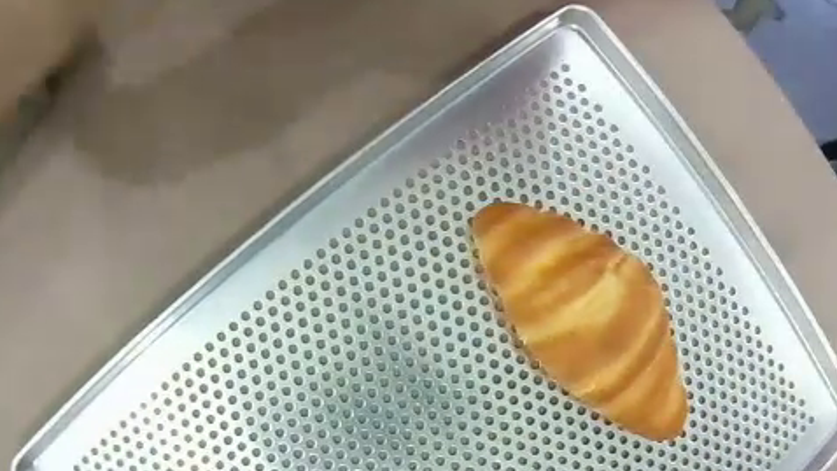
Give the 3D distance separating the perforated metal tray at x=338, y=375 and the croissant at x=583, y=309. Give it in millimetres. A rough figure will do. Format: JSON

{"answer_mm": 123}

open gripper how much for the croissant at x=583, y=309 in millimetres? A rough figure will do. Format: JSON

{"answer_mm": 64}

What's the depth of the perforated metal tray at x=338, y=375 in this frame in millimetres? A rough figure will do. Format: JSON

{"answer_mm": 308}

